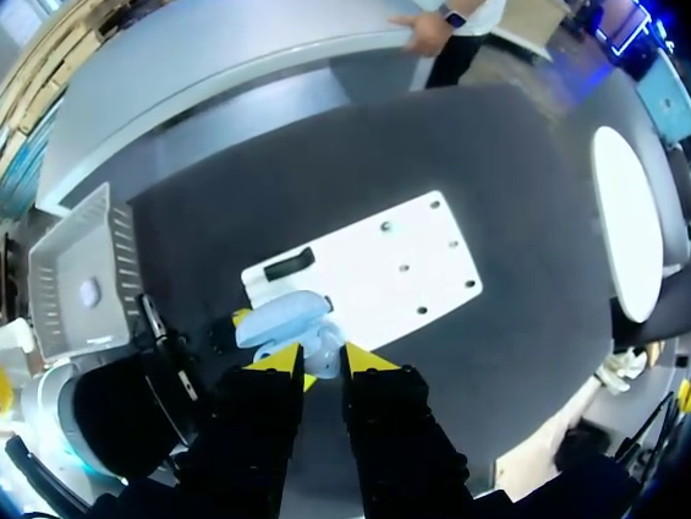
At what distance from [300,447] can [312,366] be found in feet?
0.941

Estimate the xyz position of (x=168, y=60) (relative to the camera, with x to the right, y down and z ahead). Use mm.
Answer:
(-430, -489, 377)

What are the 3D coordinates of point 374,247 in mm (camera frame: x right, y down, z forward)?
(37, -15, 328)

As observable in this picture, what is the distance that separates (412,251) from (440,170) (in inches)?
5.33

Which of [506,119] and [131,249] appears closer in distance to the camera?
[131,249]

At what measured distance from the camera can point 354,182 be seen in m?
0.344

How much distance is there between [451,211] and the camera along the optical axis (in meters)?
0.345

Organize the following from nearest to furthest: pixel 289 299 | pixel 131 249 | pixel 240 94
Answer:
pixel 289 299
pixel 131 249
pixel 240 94

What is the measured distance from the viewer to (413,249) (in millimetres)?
330

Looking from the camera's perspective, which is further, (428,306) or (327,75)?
(327,75)

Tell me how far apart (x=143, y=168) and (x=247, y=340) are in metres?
1.497

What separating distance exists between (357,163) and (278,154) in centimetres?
11.6

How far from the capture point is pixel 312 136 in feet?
1.154

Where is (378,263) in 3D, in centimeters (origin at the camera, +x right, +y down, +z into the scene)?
(4.2, 0.5, 32.6)

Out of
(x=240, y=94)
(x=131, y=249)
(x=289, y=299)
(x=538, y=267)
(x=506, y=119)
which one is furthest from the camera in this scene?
(x=240, y=94)

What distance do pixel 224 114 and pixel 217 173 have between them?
3.469ft

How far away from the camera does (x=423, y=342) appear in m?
0.321

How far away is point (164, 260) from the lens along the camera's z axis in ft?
1.045

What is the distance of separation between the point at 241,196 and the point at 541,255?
0.480 meters

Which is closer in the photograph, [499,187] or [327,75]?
[499,187]

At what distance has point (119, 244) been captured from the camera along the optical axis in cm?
26.8

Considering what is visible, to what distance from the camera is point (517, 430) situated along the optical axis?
0.305m

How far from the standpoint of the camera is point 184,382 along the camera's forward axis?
0.422 ft
